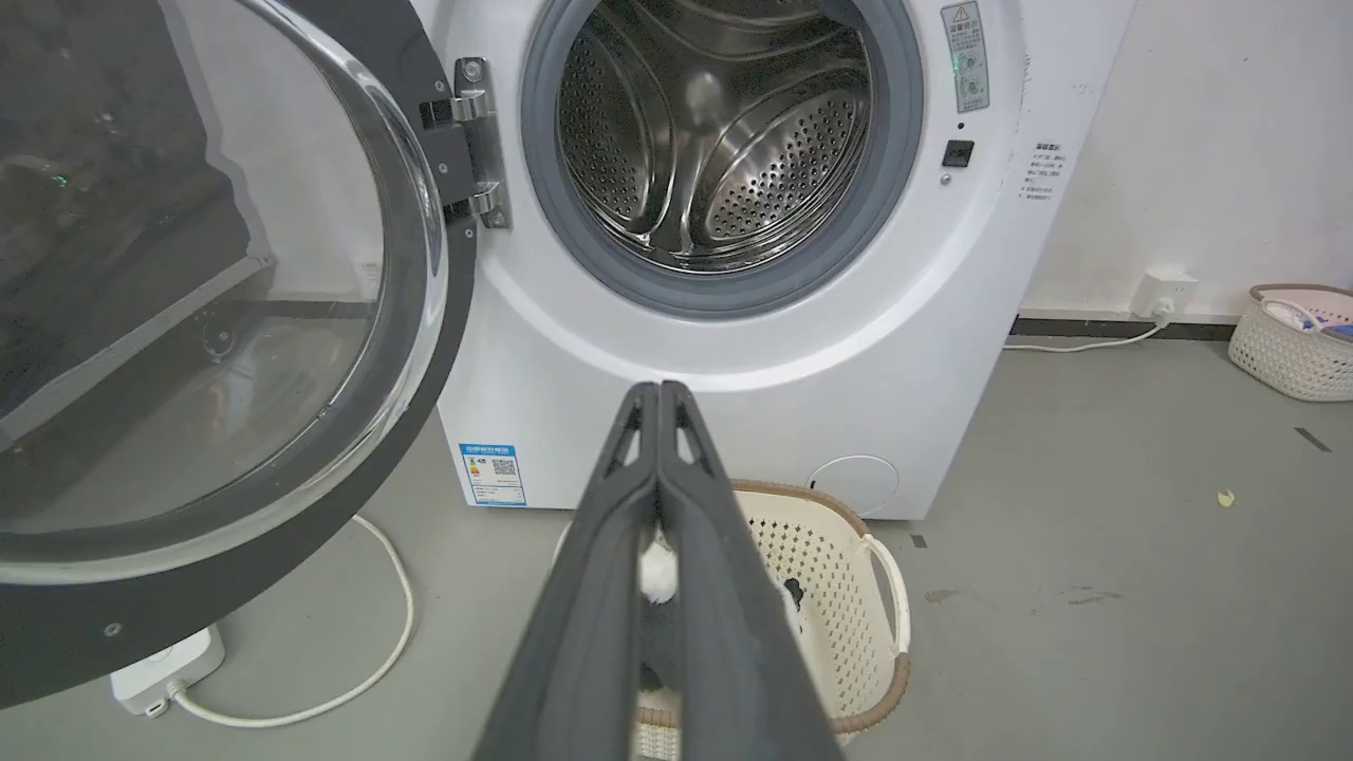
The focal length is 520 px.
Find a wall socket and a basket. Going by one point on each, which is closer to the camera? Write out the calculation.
Wall socket: pixel (1167, 283), depth ~ 102.3 cm
Basket: pixel (815, 542), depth ~ 56.5 cm
Comparison: 56.5 < 102.3
Closer to the camera: basket
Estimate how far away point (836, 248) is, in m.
0.492
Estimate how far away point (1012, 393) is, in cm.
96.3
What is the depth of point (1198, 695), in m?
0.518
